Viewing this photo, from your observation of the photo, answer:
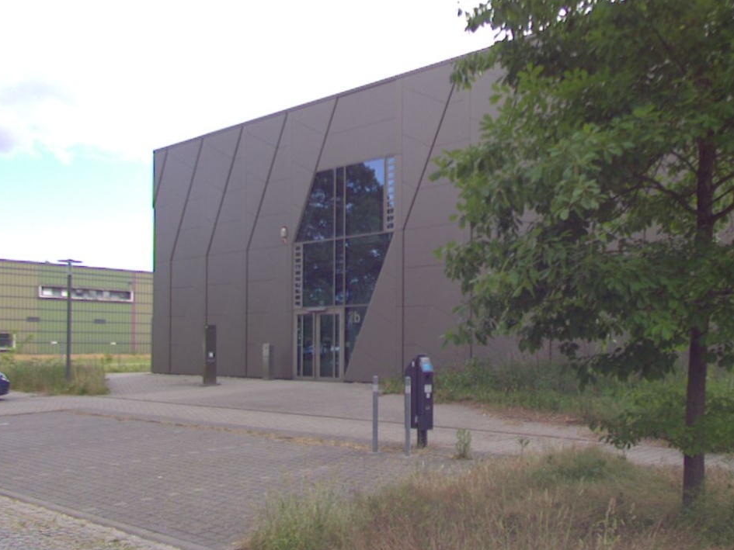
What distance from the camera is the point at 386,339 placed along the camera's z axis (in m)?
25.2

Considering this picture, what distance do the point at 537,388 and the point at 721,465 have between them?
26.1 feet

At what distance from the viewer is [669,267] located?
17.3 ft

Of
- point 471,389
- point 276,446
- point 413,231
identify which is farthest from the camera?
point 413,231

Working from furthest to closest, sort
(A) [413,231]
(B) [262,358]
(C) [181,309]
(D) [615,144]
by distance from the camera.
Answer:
(C) [181,309], (B) [262,358], (A) [413,231], (D) [615,144]

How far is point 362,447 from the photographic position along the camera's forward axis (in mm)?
11796

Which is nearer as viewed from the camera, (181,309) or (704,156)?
(704,156)

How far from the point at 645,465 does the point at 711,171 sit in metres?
3.86

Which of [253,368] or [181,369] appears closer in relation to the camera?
[253,368]

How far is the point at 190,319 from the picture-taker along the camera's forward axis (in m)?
33.3

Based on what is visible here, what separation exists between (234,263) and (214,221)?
211 cm

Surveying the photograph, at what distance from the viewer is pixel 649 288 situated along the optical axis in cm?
487

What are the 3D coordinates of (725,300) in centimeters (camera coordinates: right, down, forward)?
(255, 18, 536)

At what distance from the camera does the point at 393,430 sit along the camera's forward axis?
1386cm

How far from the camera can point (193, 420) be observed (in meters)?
16.5

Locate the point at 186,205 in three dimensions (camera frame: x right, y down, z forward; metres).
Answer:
(-7.71, -2.83, 34.17)

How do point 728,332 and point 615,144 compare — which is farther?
point 728,332

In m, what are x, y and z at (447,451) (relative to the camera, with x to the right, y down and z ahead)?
(1.17, 2.50, 11.08)

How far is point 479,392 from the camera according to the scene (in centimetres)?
1815

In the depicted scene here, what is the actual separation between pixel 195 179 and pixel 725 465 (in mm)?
28056

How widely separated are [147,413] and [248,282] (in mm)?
12755

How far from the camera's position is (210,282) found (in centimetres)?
3245

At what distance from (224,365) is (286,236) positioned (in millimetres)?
5997
